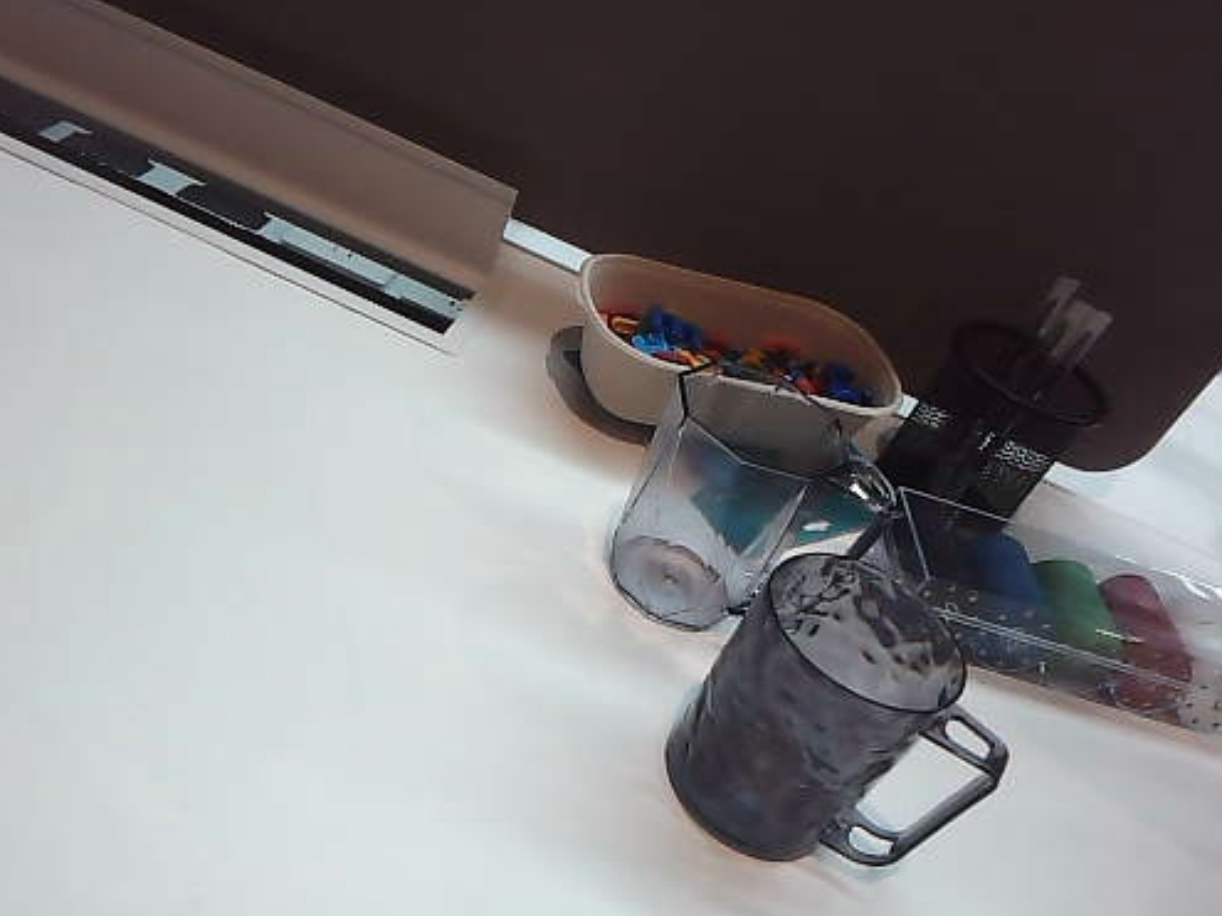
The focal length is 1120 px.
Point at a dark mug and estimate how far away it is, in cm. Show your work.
Position in the image: (857, 640)
Edge pixels: (771, 857), (927, 609)
Size in pixels = sqrt((927 - 771)^2 + (857 - 609)^2) = 293 px
Real size: about 11.3 cm
Depth = focal length * real size / size in pixels = 1120 * 11.3 / 293 = 43.2 cm
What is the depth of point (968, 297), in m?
0.661
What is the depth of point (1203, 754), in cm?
58.0
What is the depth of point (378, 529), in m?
0.506
